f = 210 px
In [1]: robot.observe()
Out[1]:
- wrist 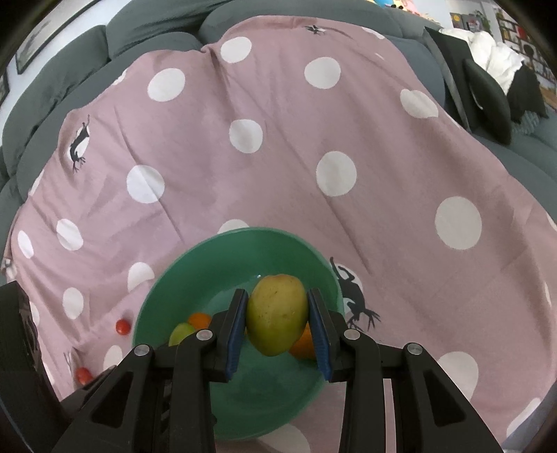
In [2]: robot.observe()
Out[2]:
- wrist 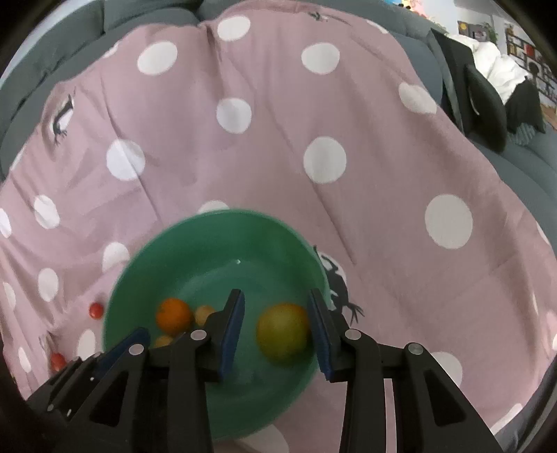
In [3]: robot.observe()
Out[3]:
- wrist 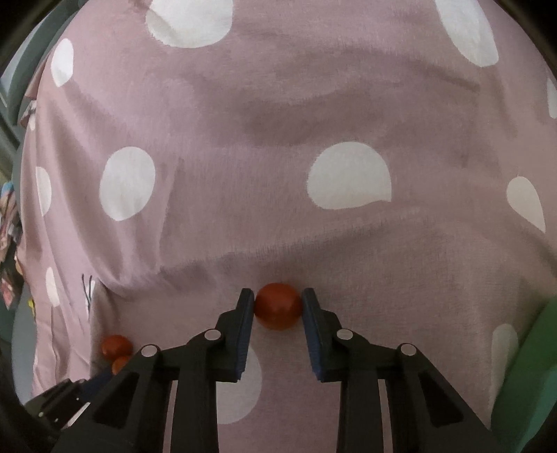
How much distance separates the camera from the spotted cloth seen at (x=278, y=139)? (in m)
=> 0.151
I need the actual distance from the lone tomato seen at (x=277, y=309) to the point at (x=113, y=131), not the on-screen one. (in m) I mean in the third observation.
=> 0.210
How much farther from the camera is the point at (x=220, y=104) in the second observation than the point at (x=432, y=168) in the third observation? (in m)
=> 0.160
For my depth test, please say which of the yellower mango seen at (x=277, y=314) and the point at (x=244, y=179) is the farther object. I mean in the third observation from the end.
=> point at (x=244, y=179)
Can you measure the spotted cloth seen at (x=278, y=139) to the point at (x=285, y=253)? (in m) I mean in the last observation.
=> 0.087
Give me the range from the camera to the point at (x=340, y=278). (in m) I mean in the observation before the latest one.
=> 0.236
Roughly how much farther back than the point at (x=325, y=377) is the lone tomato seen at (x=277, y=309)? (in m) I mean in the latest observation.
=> 0.046
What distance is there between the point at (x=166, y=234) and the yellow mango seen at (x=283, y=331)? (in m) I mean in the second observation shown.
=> 0.153
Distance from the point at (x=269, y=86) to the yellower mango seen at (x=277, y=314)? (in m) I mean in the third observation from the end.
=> 0.365
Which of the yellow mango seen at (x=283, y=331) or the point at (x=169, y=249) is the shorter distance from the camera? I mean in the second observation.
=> yellow mango seen at (x=283, y=331)
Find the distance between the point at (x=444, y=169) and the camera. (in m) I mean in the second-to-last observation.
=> 0.205
